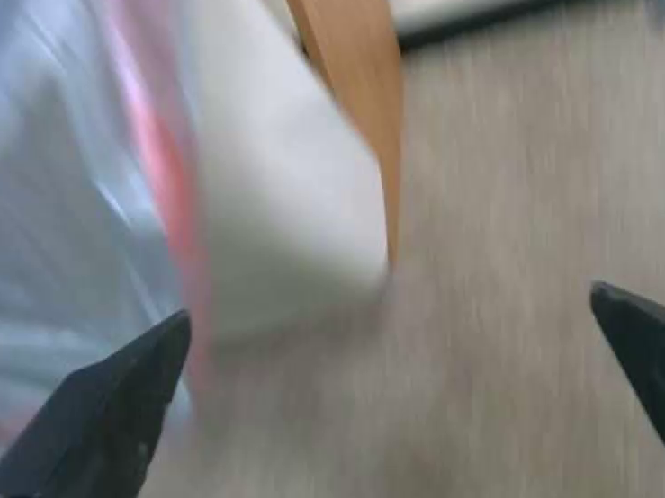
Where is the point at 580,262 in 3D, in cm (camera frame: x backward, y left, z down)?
(-47.8, -28.1, 1.2)

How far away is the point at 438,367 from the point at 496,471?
0.339ft

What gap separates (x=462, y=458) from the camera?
0.44 m

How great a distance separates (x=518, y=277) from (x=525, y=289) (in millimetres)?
15

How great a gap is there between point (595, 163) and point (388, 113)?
28.5 centimetres

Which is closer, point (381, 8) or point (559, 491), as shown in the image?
point (559, 491)

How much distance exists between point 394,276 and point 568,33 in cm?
38.1

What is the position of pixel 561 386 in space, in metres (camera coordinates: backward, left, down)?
(-0.433, -0.235, 0.106)

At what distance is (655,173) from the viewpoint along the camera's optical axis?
489 mm

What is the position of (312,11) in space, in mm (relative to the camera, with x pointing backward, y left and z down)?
(-442, 19, -179)

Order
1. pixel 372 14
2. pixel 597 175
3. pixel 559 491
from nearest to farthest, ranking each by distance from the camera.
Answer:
pixel 559 491 → pixel 597 175 → pixel 372 14

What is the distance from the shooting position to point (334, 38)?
19.32 inches

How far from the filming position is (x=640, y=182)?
492 mm

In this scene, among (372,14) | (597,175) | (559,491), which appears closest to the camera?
(559,491)

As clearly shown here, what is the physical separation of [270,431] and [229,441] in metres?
0.06

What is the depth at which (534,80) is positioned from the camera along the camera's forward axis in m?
0.61

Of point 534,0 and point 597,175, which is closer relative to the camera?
point 597,175

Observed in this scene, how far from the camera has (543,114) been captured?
586 mm

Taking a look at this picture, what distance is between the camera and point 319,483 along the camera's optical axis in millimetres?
492

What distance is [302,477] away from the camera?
50.3 centimetres

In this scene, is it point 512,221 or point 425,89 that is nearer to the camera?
point 512,221

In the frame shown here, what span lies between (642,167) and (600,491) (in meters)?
0.29

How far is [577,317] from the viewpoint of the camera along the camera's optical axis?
455 mm
